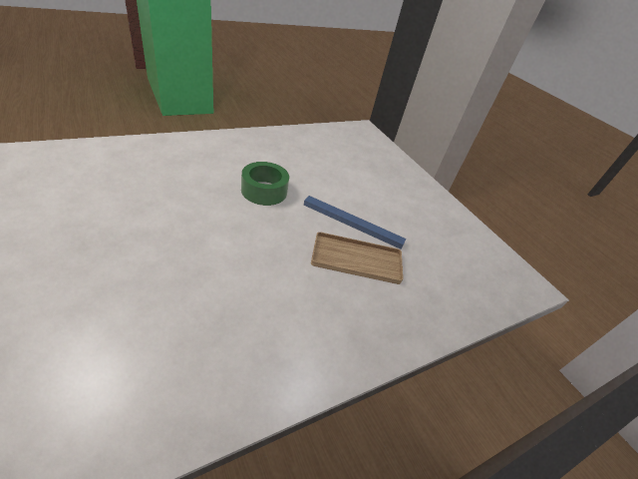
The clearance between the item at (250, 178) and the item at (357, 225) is 4.7 cm.
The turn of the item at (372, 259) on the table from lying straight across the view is 7 deg.
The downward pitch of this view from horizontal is 42 deg.
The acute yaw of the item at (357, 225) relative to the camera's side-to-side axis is 27 deg.
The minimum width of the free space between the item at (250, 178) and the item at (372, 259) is 13.4 cm.
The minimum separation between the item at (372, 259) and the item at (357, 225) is 1.7 cm.
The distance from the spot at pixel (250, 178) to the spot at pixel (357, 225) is 26.6 cm.
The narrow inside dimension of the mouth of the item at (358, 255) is 8.8 cm.
